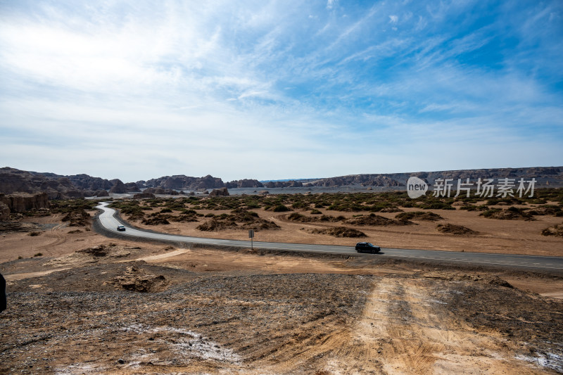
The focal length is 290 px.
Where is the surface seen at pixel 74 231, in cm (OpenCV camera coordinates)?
(-3415, 731, 4753)

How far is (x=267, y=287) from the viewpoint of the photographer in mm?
16812

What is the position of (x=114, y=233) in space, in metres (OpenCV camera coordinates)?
(-27.05, 7.52, 46.69)

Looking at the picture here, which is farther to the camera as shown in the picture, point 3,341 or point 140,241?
point 140,241

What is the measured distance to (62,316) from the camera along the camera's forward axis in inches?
415

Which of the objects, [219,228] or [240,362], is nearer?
[240,362]

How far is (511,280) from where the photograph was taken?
21047 mm

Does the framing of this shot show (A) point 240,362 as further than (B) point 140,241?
No

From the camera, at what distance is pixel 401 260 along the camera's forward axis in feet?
87.1

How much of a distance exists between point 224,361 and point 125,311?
230 inches

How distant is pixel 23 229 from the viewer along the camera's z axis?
49219 millimetres

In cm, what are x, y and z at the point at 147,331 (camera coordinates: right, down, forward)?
(-435, 468, 937)

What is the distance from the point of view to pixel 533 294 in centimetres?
1644

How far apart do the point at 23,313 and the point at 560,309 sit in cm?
2308

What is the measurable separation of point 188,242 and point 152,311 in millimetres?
28148

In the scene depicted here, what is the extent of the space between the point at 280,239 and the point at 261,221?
1234cm

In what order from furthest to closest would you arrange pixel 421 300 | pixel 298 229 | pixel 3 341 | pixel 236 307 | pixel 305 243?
pixel 298 229, pixel 305 243, pixel 421 300, pixel 236 307, pixel 3 341

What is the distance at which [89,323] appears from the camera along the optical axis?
991 cm

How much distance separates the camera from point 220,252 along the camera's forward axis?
1331 inches

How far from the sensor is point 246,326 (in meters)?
10.5

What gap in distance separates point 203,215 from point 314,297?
185 feet

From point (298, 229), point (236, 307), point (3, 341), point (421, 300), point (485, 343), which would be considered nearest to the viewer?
point (3, 341)

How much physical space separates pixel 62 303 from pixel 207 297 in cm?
602
